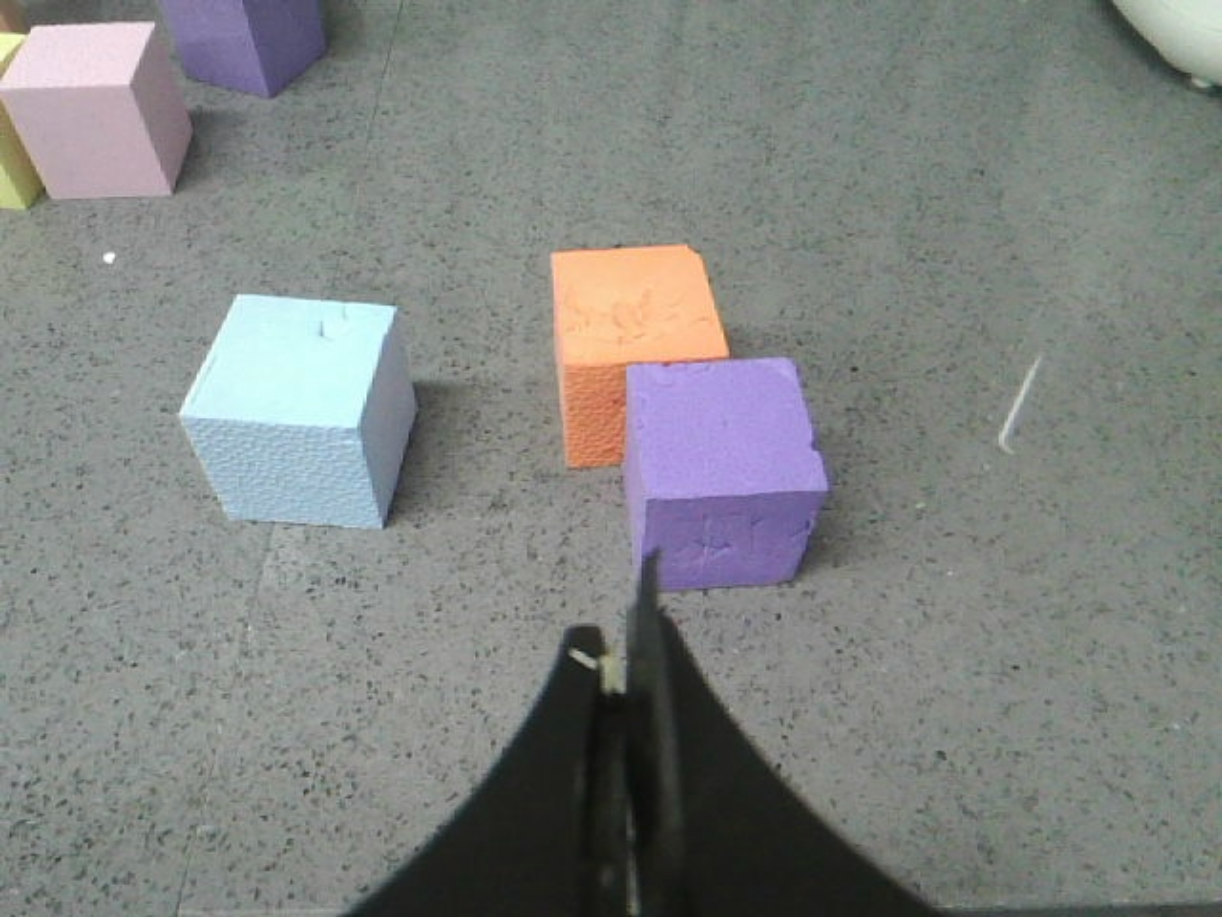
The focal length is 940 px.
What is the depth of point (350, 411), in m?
0.316
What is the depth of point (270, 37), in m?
0.533
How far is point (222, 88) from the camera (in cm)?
55.3
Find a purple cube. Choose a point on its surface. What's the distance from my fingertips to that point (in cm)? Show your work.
Where the fingertips would meet: at (629, 694), depth ≈ 11.7 cm
Purple cube: at (722, 463), depth ≈ 30.4 cm
Forward = object depth − fingertip depth = 30.4 − 11.7 = 18.7 cm
Right of the fingertips ≈ 3.5 cm
Down from the fingertips ≈ -2.3 cm
Distance = √(forward² + right² + down²) = √(18.7² + 3.5² + (-2.3)²) = 19.2 cm
